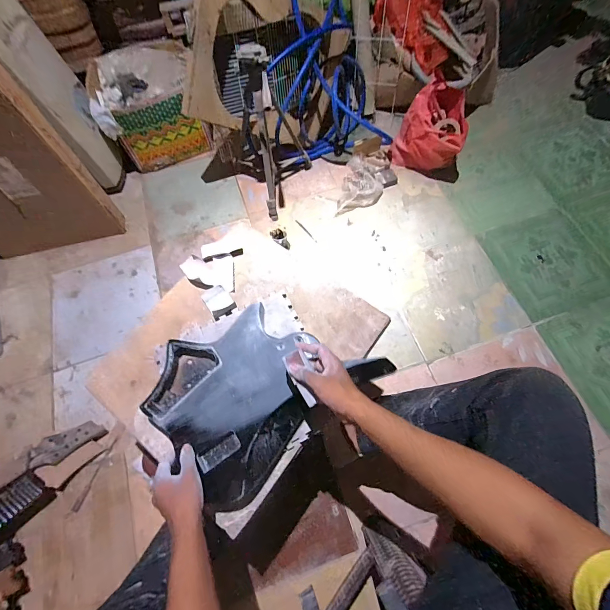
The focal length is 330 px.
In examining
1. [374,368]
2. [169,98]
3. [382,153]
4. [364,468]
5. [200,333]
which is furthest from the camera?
[382,153]

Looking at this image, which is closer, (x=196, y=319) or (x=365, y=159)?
(x=196, y=319)

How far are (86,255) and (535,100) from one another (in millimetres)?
1929

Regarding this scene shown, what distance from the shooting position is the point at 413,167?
133.7 cm

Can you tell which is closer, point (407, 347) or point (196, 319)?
point (196, 319)

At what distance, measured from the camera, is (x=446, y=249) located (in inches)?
48.04

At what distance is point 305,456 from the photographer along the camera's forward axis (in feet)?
3.197

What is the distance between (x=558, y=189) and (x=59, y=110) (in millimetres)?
1817

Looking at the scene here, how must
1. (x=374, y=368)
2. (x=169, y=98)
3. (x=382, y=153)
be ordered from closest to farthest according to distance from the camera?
(x=374, y=368), (x=169, y=98), (x=382, y=153)

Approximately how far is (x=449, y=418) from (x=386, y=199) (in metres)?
0.988

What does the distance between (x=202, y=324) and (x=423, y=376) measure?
71.4 cm

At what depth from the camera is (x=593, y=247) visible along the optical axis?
45.96 inches

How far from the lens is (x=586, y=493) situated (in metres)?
0.414

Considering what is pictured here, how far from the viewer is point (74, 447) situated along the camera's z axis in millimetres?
955

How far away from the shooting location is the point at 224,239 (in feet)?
2.616

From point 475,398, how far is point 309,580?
0.717 m

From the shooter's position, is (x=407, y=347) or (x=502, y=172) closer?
(x=407, y=347)

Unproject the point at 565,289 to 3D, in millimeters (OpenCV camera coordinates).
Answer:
(913, -55, 1146)

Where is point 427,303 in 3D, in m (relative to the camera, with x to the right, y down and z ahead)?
(0.429, -0.006, 1.146)

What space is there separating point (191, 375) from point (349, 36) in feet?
4.519

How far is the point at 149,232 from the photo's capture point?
129.4cm

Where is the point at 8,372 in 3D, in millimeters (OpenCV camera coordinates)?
(-1001, 229, 1101)

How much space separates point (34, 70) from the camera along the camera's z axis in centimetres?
98.6
